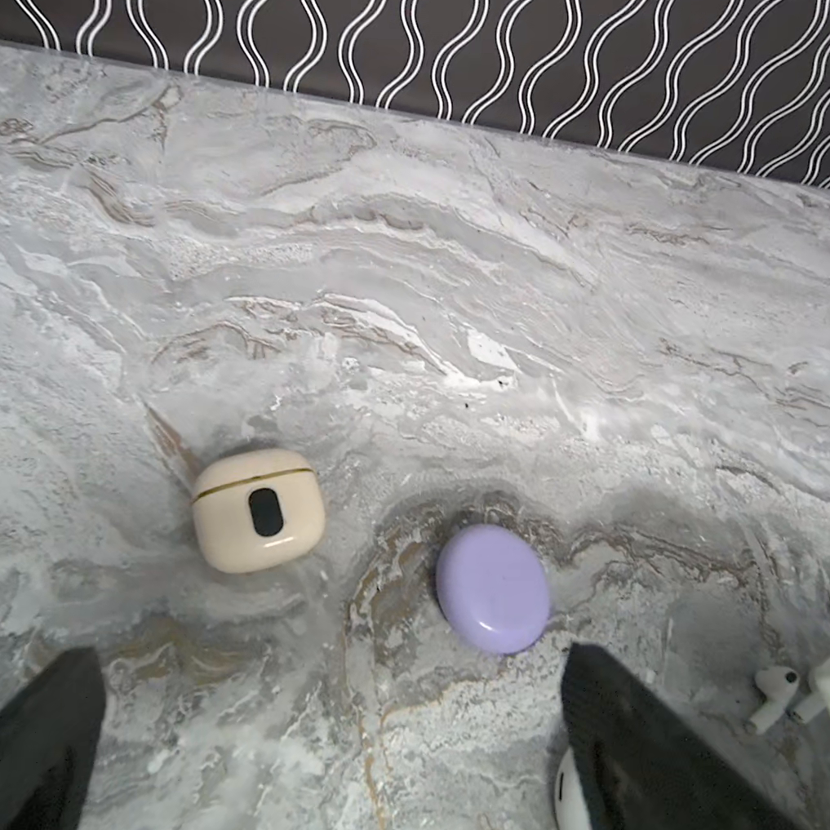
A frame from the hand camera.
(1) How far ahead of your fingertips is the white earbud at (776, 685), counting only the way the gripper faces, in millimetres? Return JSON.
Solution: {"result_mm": 95}
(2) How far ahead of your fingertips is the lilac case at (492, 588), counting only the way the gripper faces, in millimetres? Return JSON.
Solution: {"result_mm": 104}
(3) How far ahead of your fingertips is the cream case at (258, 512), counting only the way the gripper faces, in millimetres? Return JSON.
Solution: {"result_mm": 113}
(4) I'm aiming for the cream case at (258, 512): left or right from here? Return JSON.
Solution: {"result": "left"}
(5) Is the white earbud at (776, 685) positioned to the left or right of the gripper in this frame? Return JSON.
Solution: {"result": "right"}
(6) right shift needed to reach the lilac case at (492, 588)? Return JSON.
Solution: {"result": true}
